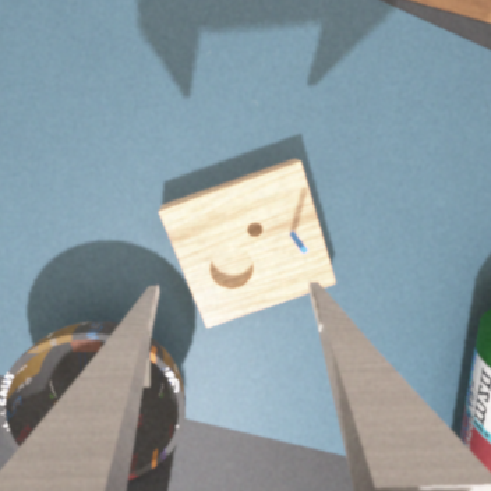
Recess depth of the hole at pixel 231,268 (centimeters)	0.7 cm
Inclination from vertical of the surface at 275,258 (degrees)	90°
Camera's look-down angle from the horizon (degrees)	69°
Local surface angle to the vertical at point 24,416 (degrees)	16°
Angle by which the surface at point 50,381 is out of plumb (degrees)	46°
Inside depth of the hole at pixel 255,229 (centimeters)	0.7 cm
